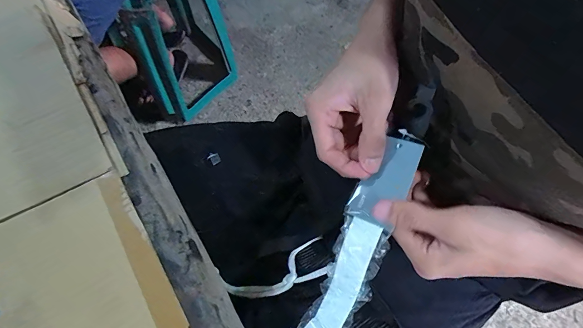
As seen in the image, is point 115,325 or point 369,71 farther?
point 115,325

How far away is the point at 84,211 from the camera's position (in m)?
0.35

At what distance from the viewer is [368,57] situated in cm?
27.0

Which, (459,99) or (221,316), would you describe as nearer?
(459,99)

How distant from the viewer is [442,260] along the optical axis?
23.8 centimetres

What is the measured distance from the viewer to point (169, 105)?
4.137 ft

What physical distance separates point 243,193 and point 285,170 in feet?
0.21

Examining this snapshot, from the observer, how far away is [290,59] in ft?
4.76

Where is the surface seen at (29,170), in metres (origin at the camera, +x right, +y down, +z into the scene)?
(-0.278, 0.007, 0.357)

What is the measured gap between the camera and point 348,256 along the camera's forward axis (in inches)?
11.00

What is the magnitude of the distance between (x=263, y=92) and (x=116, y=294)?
1102mm

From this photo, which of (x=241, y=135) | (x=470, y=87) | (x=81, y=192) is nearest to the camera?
(x=470, y=87)

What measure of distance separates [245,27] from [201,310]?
143.2 cm

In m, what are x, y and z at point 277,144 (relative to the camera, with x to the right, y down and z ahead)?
(-0.018, -0.026, 0.451)

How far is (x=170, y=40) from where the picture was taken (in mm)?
1303

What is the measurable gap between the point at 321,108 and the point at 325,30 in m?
1.35

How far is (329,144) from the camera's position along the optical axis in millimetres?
277

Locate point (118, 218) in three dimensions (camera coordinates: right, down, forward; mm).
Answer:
(-178, 56, 347)

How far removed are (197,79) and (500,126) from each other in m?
1.31

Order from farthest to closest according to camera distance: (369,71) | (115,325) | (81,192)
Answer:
(81,192)
(115,325)
(369,71)

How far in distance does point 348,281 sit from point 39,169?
1.110 feet

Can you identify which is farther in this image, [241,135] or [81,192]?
[241,135]

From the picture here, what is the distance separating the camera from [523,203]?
24.2 centimetres
